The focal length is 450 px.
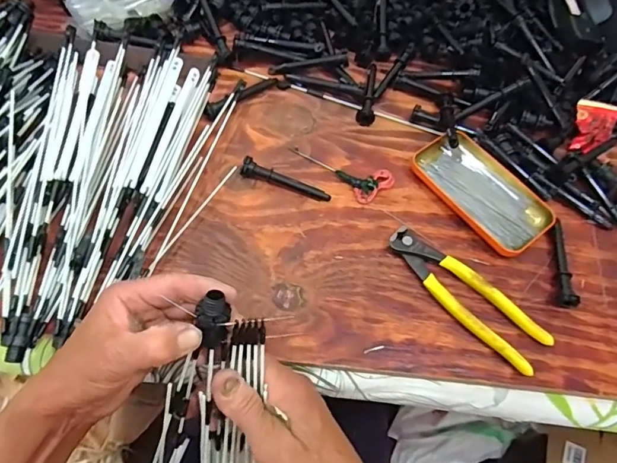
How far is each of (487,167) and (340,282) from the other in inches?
8.35

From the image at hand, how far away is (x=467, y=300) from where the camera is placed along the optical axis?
42.1cm

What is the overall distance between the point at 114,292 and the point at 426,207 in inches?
12.16

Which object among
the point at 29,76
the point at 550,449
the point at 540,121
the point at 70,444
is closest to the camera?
the point at 70,444

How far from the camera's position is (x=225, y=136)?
0.492 meters

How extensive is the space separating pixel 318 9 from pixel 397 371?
457mm

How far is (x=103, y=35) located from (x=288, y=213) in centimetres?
32.2

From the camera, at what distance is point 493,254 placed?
44.7 centimetres

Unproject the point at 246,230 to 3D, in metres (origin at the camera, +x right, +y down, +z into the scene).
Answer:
(-0.061, -0.001, 0.438)

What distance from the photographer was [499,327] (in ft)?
1.346

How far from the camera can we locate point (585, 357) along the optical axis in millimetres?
404

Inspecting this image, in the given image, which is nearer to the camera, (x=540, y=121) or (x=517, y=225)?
(x=517, y=225)

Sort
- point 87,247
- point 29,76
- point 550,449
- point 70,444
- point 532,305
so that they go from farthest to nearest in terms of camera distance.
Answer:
point 550,449 → point 29,76 → point 532,305 → point 87,247 → point 70,444

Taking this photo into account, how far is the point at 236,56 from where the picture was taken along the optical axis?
1.767ft

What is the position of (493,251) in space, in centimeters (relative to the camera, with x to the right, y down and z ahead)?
(18.4, 2.0, 44.7)

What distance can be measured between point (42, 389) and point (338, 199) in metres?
0.301

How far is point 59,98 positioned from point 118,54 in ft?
0.236

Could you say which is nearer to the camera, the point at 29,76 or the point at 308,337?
the point at 308,337

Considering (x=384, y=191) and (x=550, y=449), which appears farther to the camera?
(x=550, y=449)

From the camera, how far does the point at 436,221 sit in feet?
1.509

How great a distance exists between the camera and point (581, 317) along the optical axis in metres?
0.422

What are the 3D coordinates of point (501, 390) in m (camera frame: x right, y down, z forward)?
(0.172, 0.142, 0.400)

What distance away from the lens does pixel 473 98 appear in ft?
1.750
